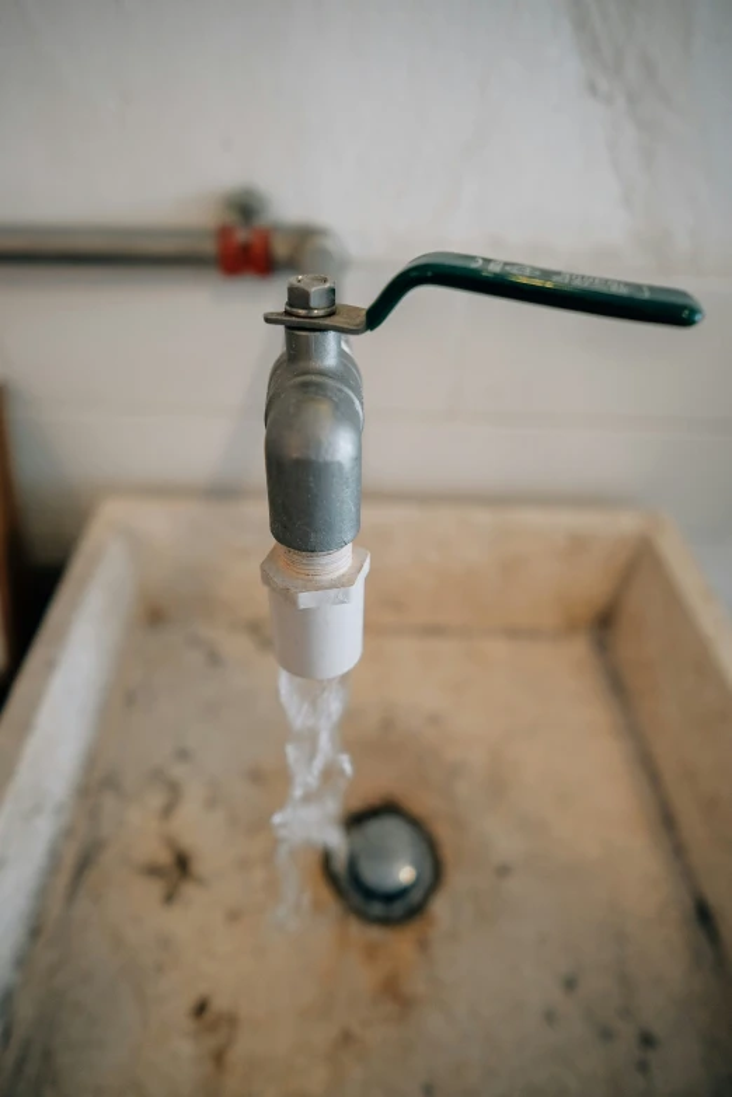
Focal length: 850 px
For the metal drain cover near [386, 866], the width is 53 millimetres.
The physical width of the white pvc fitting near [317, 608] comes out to 30 millimetres.
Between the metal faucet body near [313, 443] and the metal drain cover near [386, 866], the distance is 222 millimetres.
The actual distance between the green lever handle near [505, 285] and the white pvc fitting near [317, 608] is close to 114 millimetres.
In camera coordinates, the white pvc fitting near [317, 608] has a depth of 275 millimetres.
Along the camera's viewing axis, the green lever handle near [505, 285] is 243 millimetres out.
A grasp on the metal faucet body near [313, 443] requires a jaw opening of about 27 millimetres.
